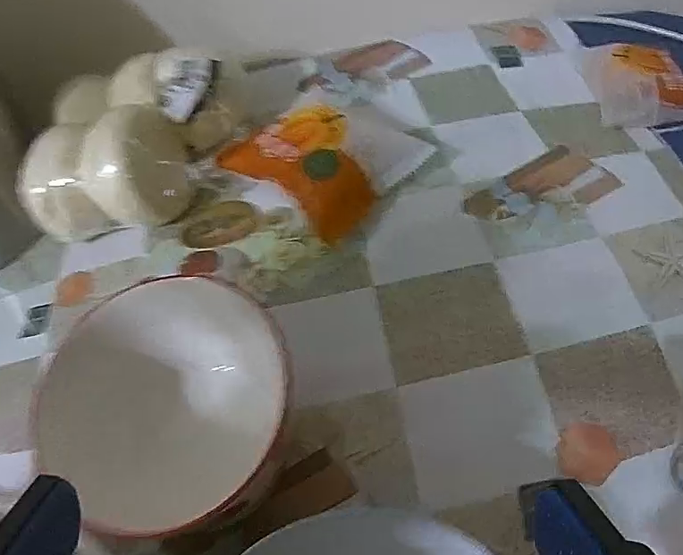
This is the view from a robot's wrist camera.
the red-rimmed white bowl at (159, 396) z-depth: 0.26 metres
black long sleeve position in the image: Not in frame
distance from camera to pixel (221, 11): 0.40 metres
